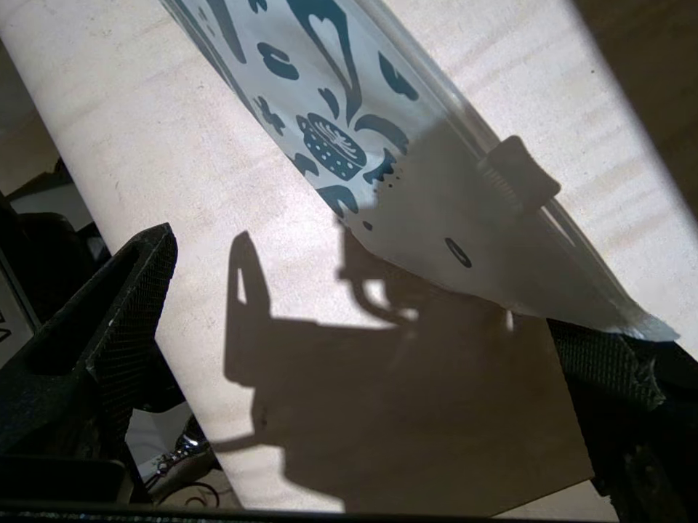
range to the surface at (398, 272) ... 176 mm
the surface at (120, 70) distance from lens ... 184 mm
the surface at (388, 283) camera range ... 177 mm
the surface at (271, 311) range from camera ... 183 mm
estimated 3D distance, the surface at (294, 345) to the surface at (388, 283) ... 44 mm
